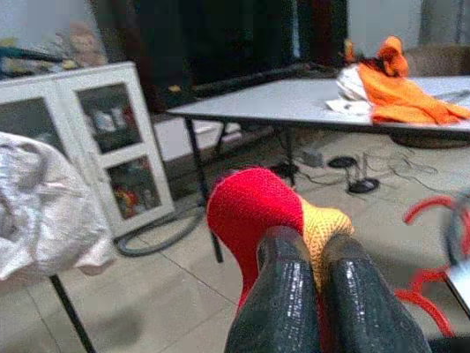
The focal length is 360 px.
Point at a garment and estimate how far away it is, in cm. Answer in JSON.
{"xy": [55, 231], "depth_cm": 76.3}
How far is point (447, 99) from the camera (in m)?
0.91
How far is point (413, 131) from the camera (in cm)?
78.0
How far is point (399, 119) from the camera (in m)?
0.80
